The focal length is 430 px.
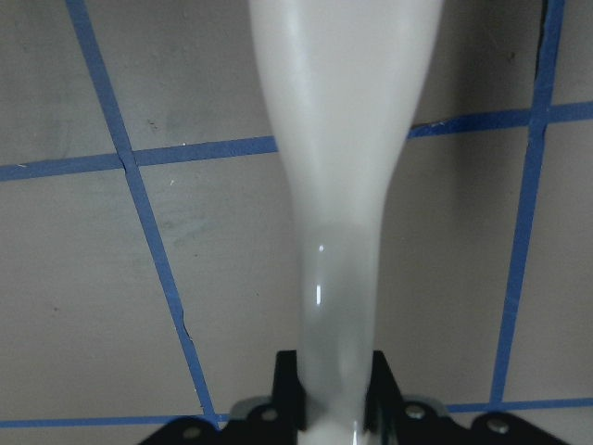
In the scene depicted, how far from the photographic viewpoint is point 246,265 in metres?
0.294

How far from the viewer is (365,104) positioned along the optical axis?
11.6 cm

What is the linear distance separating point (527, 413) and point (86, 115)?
396 millimetres

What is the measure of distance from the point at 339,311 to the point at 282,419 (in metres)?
0.031

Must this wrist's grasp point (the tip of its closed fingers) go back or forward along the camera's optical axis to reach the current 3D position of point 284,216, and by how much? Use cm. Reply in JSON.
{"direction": "forward", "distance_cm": 11.4}

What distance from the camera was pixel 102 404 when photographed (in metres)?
0.372

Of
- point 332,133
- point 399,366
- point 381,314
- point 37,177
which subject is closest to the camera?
point 332,133

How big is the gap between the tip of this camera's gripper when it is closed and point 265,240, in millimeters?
136

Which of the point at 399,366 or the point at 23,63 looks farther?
the point at 399,366

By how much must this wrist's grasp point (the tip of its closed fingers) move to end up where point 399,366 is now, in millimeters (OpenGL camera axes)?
(65, -54, -173)

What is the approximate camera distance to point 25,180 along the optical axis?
0.270 metres

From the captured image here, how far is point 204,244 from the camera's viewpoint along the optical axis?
287 millimetres

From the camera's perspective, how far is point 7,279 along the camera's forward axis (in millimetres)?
310

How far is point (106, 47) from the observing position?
0.229m

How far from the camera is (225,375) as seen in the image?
34.7 cm

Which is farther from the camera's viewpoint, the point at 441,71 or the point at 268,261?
the point at 268,261

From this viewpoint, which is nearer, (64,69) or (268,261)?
(64,69)

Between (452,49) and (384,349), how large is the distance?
0.214 meters

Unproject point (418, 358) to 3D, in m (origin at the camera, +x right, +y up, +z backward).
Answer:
(0.089, -0.106, -0.328)

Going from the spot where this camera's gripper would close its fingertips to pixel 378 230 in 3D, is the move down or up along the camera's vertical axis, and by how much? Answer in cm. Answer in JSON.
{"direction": "up", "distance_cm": 5.7}

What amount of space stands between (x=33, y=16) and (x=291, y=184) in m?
0.189

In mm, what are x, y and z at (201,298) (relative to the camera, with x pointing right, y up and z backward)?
(-73, -57, -309)

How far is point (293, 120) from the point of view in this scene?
0.122m

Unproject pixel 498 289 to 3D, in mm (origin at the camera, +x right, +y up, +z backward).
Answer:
(134, -48, -293)

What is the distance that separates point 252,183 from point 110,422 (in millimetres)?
276

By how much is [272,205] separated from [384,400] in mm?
165

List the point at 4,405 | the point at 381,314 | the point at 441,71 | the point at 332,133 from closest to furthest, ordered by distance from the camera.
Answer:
the point at 332,133
the point at 441,71
the point at 381,314
the point at 4,405
